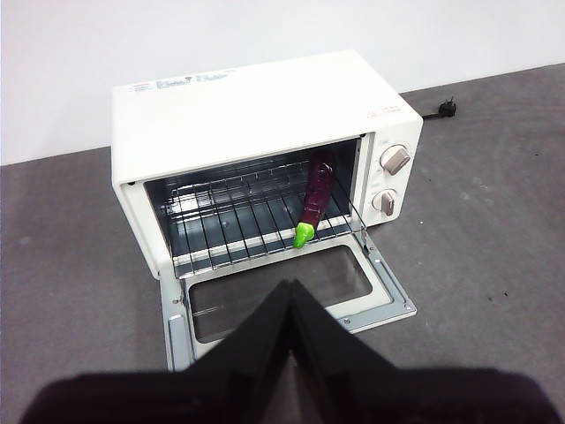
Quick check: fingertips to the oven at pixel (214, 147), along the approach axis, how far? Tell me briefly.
33.2 cm ahead.
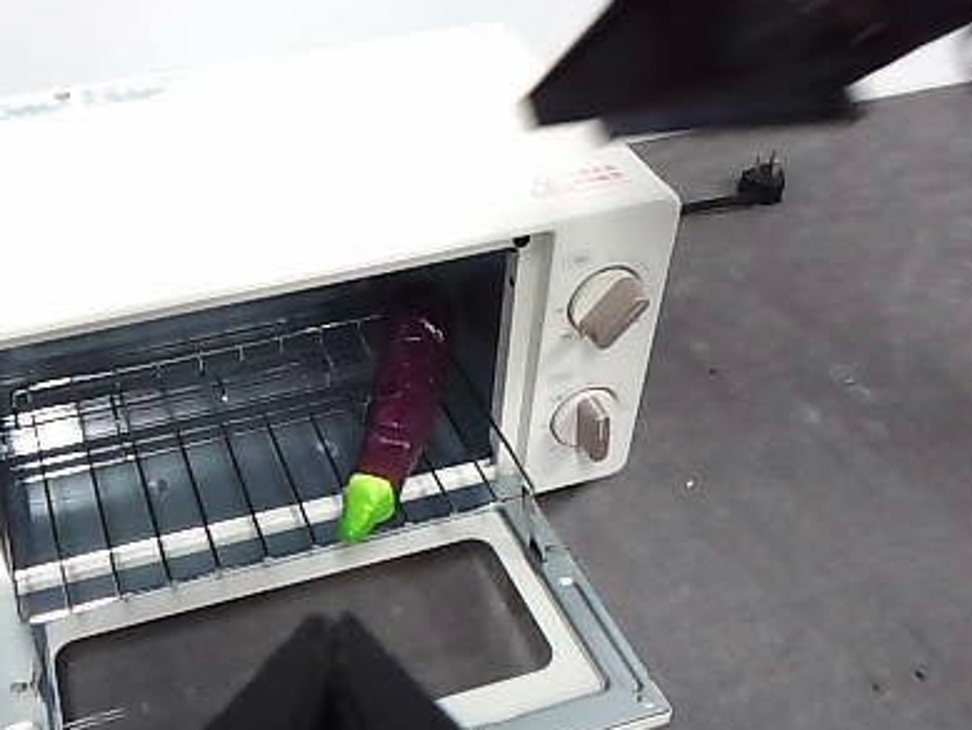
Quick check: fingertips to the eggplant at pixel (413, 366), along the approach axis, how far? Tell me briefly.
42.2 cm ahead.
